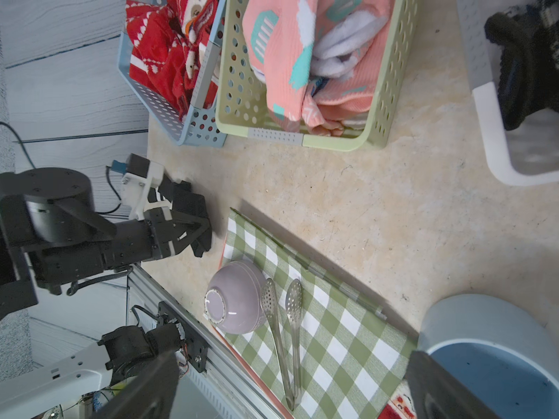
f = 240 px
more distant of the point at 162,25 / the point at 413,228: The point at 162,25.
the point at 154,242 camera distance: 13.2 inches.
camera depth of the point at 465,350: 8.2 inches.
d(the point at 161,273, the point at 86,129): 14.0 inches.
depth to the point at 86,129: 22.8 inches.
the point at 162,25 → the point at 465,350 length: 22.0 inches.
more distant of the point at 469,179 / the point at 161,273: The point at 161,273.
